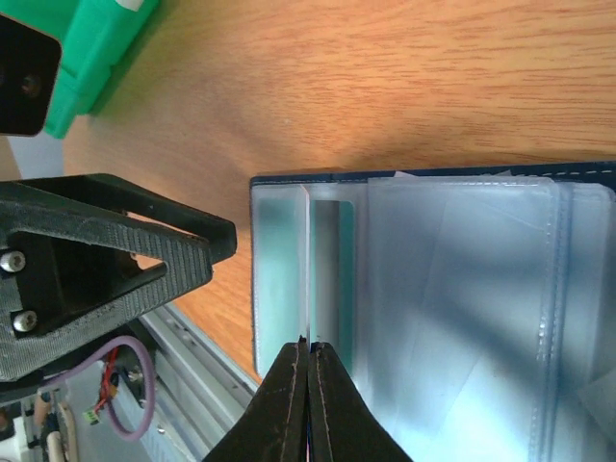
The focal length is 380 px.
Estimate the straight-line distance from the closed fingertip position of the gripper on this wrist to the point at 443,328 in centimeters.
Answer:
4.2

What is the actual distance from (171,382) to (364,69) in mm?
275

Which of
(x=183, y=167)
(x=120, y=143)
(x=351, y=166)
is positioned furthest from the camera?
(x=120, y=143)

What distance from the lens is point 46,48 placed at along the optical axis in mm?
154

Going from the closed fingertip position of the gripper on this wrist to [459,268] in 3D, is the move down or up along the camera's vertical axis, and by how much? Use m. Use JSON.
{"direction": "up", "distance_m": 0.023}

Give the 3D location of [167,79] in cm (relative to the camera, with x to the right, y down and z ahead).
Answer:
(-9.4, -10.2, 25.7)

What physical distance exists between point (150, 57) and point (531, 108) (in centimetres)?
26.3

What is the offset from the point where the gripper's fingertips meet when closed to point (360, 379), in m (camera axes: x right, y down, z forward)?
(0.020, 0.021, 0.042)

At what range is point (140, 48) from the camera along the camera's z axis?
286 millimetres

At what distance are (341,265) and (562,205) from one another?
0.08 metres

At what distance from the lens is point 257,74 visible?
7.23 inches

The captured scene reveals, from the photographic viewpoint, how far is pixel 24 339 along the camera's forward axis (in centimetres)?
12.4

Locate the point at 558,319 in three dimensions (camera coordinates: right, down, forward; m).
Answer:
(0.058, 0.021, 0.086)

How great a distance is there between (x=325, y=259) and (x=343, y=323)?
0.03 meters

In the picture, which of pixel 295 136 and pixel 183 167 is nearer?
pixel 295 136

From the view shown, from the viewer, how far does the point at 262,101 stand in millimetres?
183

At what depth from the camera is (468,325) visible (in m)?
0.10

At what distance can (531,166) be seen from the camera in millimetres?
100

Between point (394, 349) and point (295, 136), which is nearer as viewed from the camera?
point (394, 349)

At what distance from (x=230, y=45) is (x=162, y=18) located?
0.301ft

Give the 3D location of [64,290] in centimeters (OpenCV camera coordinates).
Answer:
(-9.5, 2.4, 14.8)

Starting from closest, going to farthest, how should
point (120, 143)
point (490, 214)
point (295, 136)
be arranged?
point (490, 214) < point (295, 136) < point (120, 143)

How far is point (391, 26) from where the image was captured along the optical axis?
0.418 feet

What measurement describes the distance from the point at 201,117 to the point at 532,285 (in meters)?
0.20

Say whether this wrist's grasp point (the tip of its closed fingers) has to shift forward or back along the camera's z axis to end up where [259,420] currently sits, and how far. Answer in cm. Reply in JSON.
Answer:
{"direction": "back", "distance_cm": 3.7}

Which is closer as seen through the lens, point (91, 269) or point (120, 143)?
point (91, 269)

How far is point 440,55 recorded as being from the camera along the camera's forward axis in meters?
0.12
